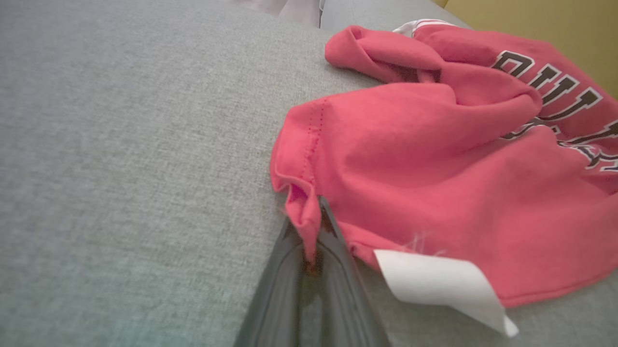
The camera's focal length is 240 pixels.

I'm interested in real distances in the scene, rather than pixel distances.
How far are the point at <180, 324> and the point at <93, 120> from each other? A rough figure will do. around 0.09 meters
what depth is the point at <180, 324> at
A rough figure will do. around 0.07 meters
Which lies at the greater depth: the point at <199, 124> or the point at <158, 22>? the point at <158, 22>
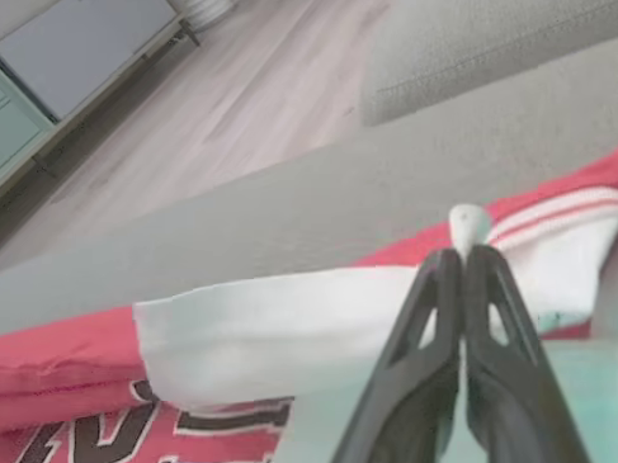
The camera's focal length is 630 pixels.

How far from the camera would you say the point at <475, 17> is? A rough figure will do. around 0.51 meters
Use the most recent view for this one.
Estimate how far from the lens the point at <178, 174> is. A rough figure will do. around 1.81 meters
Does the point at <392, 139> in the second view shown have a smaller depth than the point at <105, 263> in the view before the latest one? nope
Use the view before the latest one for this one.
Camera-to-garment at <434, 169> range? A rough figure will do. around 0.13 meters
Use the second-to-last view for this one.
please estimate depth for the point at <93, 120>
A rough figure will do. around 0.10 meters
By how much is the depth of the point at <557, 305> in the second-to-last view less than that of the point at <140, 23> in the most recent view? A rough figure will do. 2.76 meters
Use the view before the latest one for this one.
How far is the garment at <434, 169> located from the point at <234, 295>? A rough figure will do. around 0.11 meters
